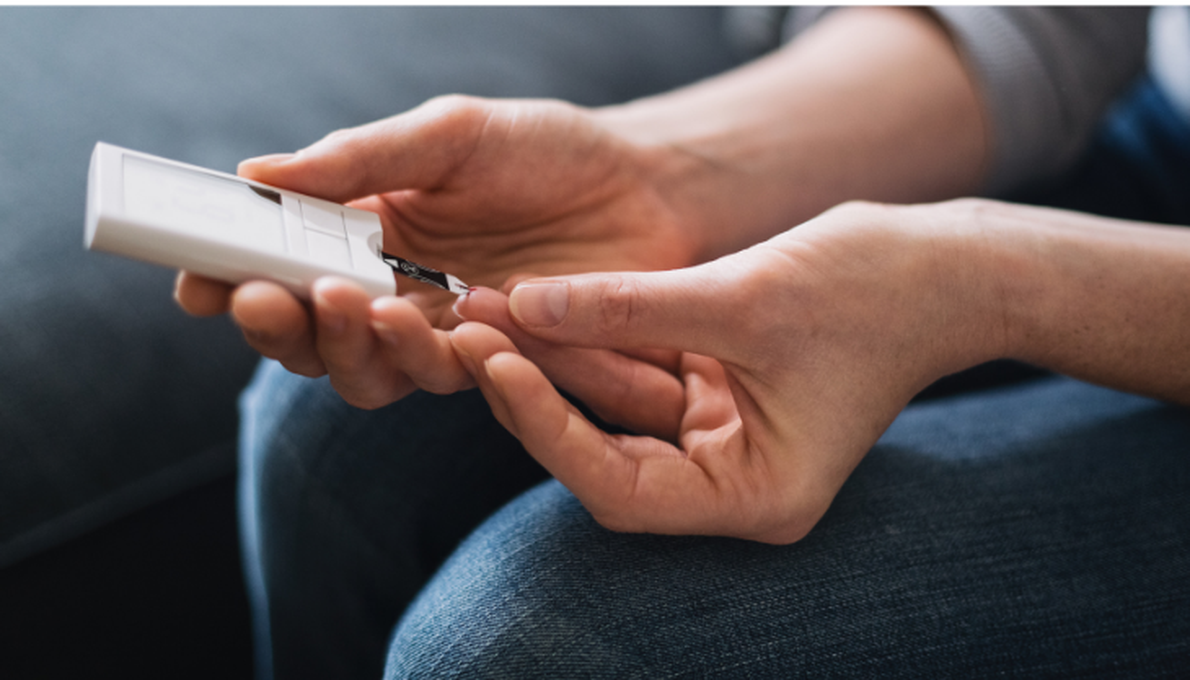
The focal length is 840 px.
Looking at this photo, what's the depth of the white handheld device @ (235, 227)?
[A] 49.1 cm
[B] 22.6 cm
B
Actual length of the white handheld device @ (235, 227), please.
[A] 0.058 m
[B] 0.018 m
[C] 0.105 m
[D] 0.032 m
C
